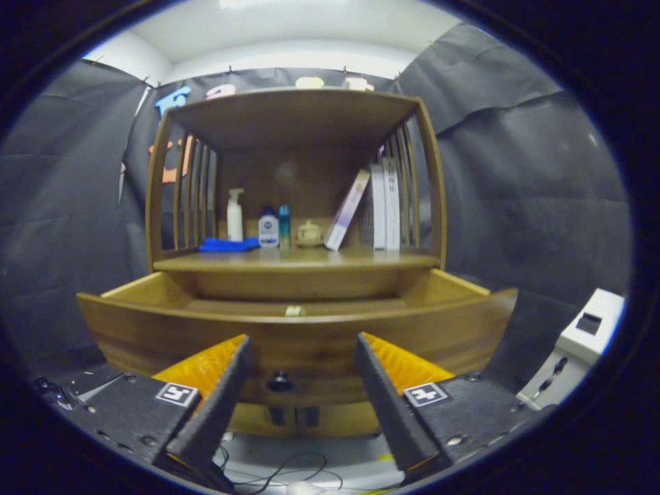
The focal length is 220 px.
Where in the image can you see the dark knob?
[280,381]

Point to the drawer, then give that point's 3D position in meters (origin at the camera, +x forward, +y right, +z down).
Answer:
[295,330], at (0.150, -0.024, 0.069)

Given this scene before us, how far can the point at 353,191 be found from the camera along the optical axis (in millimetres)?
538

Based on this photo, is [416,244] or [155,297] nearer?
[155,297]

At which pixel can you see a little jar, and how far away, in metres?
(309, 234), 0.622 metres

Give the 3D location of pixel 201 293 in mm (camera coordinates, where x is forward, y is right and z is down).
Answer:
(435, -293, 121)

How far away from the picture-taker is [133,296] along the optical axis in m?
0.221

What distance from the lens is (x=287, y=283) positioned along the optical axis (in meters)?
0.453

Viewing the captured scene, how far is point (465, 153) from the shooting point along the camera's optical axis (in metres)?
0.772

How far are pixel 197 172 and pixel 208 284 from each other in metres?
0.360

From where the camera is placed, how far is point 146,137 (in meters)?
0.802

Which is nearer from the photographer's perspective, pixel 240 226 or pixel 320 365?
pixel 320 365

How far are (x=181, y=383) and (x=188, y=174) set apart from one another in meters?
0.570

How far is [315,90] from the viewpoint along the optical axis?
1.071ft

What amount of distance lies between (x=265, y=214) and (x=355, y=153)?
14.87 inches

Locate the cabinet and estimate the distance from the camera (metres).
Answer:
(294, 206), 0.684 metres

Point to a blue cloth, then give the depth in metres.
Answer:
(227, 244), 0.533 metres

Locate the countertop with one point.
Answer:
(294, 260)

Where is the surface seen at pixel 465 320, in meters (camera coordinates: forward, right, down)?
(0.168, 0.129, 0.077)

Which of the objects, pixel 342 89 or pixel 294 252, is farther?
pixel 294 252

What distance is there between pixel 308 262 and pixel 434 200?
268 millimetres

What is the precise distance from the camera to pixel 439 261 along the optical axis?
367 mm

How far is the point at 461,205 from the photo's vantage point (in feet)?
2.810
